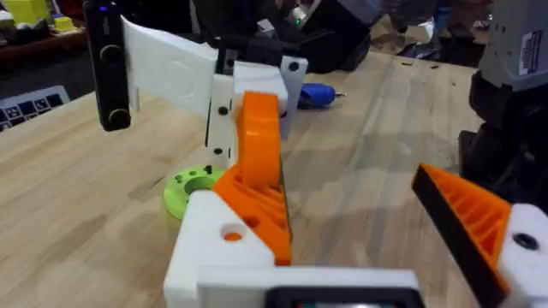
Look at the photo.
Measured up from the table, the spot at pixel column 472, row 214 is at 19 centimetres.
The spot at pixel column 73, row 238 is 0 centimetres above the table.
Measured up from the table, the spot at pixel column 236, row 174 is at 18 centimetres.
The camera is 29 centimetres above the table.
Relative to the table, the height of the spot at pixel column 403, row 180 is 0 centimetres.
